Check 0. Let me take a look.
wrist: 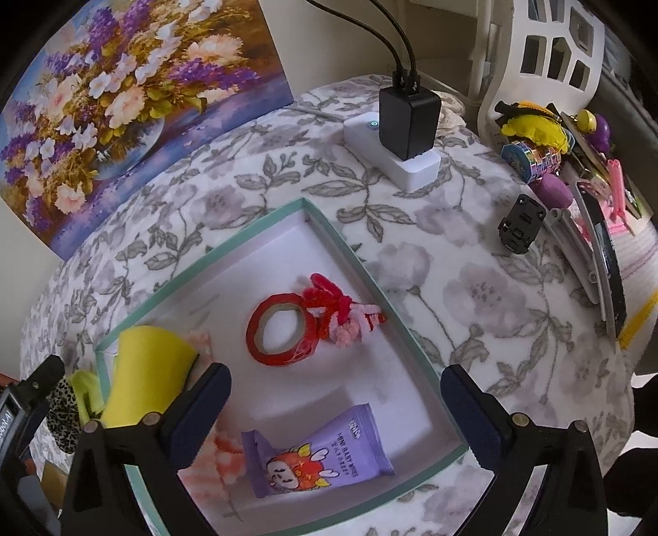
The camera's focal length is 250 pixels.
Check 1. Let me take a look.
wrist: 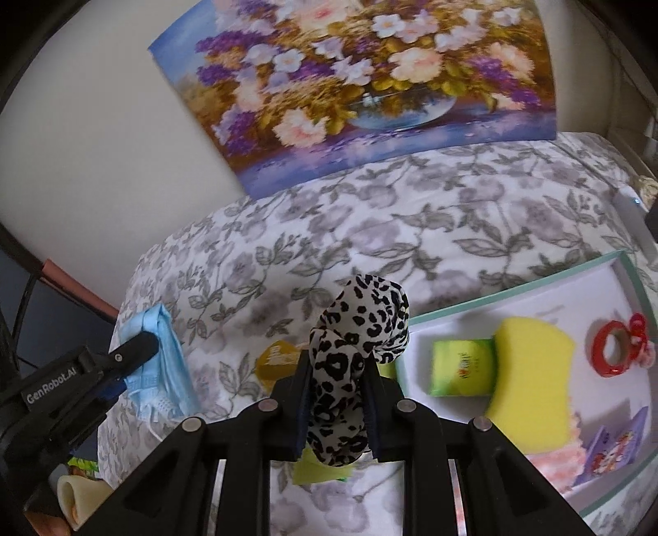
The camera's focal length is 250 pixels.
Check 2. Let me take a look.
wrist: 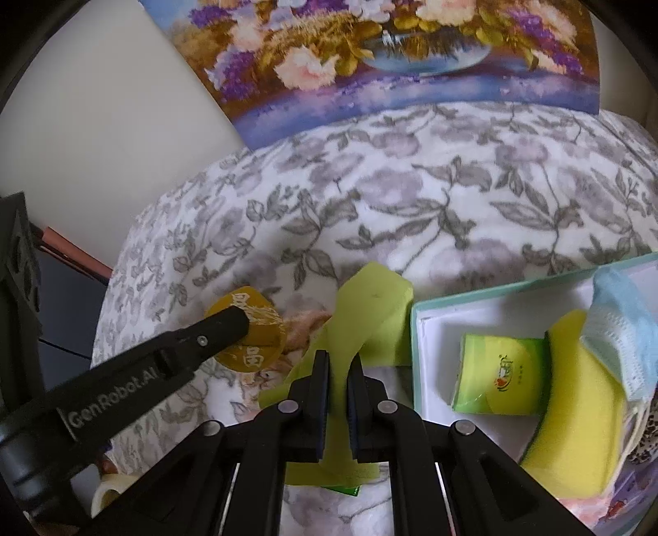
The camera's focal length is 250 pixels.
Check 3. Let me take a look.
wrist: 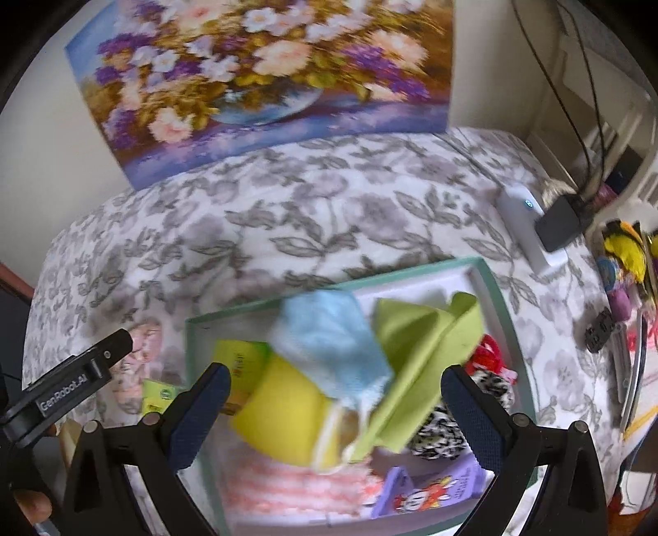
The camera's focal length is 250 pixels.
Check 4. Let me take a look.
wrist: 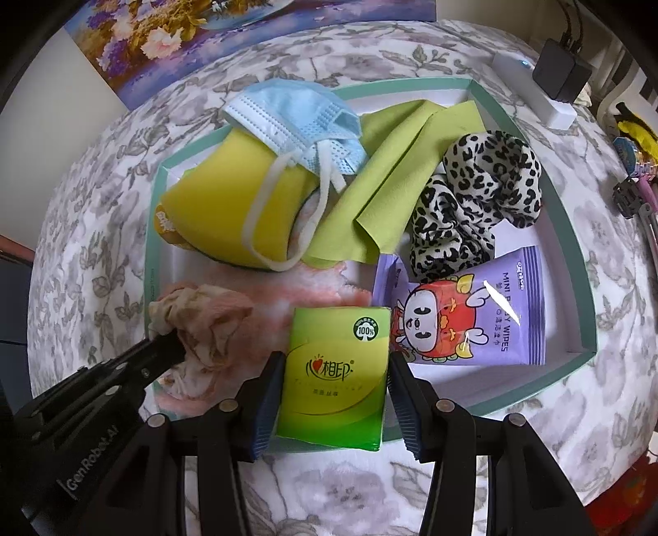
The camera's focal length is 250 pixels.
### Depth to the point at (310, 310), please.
112 millimetres

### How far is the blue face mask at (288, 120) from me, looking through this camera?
103 millimetres

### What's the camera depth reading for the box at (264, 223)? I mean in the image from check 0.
204 millimetres

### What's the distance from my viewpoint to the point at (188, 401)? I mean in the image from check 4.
118 millimetres

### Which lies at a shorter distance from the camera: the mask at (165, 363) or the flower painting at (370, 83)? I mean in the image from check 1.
The mask

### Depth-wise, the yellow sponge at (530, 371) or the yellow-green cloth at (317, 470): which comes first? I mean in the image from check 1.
The yellow sponge

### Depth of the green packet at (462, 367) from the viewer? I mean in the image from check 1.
172 millimetres

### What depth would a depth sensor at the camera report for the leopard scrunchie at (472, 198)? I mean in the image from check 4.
97 millimetres

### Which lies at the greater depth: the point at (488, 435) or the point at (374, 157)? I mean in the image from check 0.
The point at (374, 157)

